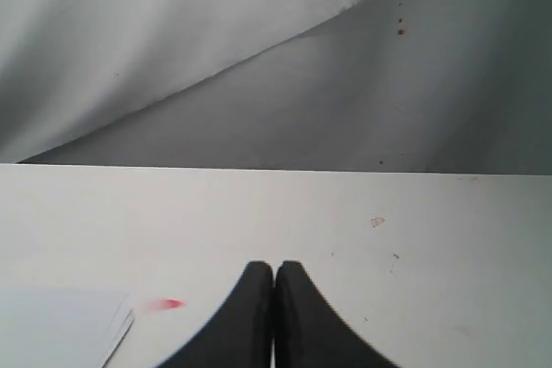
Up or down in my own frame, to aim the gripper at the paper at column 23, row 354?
down
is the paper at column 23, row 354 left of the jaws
yes
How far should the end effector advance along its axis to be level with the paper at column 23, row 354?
22.5 cm
